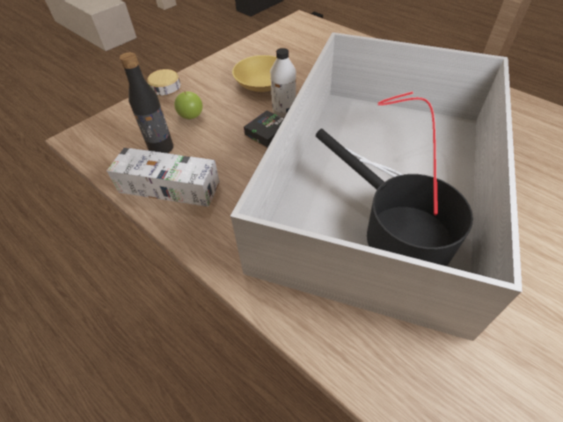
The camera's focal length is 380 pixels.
Operator: Determine whether the bottle at pixel [282, 83] or the box at pixel [164, 176] is closer to the camera.
Robot: box
Operator: Is it the case that the pot at pixel [411, 212] lies farther from the camera than the bowl at pixel [254, 72]?
Robot: no
Operator: Given 200 centimeters, is the spot at [312, 63] nearer the camera than that?
Robot: yes
Operator: Does the spot at [230, 345] or the spot at [281, 40] sit farther from the camera?
Robot: spot at [230, 345]
Operator: Camera-to-spot at [91, 412] range, in cm?
Robot: 136.2
Operator: What's farther from the viewpoint: the spot at [409, 163] or the spot at [440, 314]?
Robot: spot at [409, 163]
